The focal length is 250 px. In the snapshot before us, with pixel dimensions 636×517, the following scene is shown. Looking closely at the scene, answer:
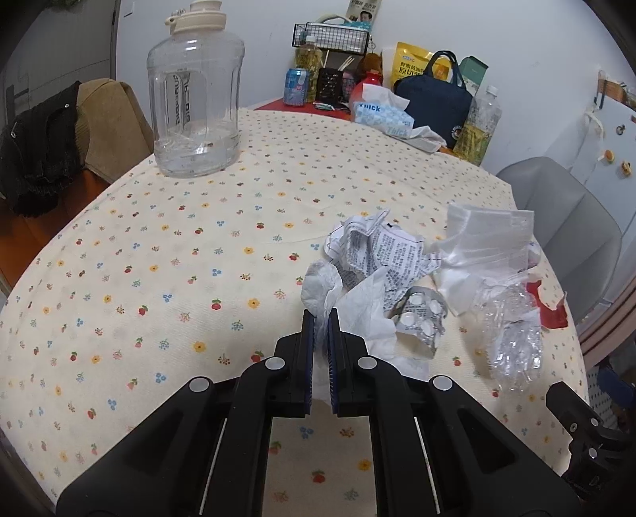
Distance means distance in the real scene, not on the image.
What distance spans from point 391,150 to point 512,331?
0.389 m

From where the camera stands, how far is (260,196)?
0.246 m

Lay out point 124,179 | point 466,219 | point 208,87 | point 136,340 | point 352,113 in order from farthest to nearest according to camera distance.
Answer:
point 352,113, point 124,179, point 208,87, point 466,219, point 136,340

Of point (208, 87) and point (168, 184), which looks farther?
point (168, 184)

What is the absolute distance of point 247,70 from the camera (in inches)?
30.96

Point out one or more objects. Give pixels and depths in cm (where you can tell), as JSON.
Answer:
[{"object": "white plastic wrapper", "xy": [484, 234], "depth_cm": 15.2}, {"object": "silver pill blister", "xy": [423, 318], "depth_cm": 14.7}, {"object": "crumpled white tissue", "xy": [358, 313]}, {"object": "large clear water jug", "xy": [194, 91]}, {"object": "crumpled printed paper", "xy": [382, 250], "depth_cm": 16.5}, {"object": "flowered tablecloth", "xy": [178, 255], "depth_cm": 17.6}]

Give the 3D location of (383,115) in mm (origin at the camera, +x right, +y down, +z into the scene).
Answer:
(147, -310, 470)

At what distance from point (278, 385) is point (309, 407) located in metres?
0.012

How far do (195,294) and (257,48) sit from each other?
3.426 ft

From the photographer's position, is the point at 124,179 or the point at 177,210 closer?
the point at 177,210

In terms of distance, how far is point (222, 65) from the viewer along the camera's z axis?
0.191 metres

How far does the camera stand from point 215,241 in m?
0.193

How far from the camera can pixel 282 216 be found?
22.9 cm

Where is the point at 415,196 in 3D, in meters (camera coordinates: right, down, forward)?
(0.131, -0.077, 0.303)

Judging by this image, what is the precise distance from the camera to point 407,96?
526 mm

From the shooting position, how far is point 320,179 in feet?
0.952

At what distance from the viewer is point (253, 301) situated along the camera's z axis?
16.0 centimetres

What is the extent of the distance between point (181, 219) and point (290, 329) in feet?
0.487
